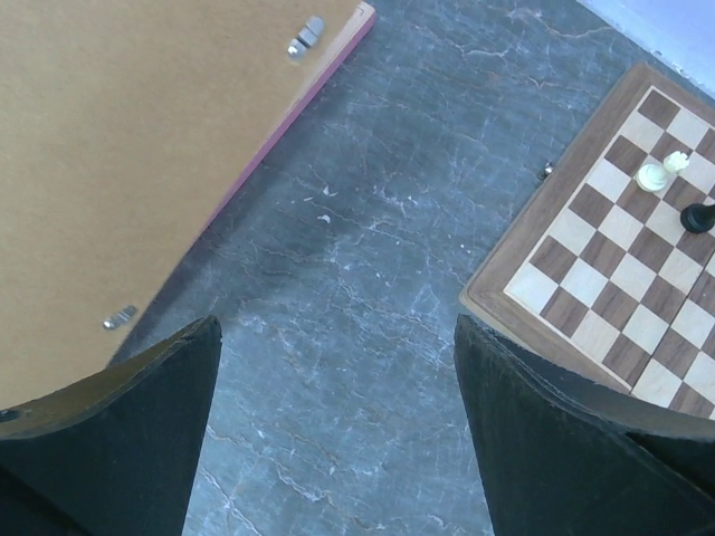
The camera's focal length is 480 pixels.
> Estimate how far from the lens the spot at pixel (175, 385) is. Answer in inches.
4.2
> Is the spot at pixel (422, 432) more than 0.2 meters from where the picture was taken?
yes
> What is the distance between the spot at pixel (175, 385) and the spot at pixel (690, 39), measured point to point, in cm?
58.0
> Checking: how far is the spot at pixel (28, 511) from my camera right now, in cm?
5.8
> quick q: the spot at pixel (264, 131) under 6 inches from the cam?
no
